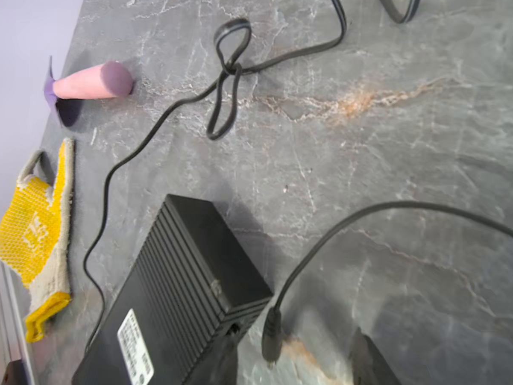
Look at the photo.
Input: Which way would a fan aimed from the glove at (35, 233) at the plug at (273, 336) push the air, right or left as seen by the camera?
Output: right
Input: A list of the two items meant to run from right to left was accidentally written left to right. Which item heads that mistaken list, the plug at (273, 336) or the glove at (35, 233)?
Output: the glove
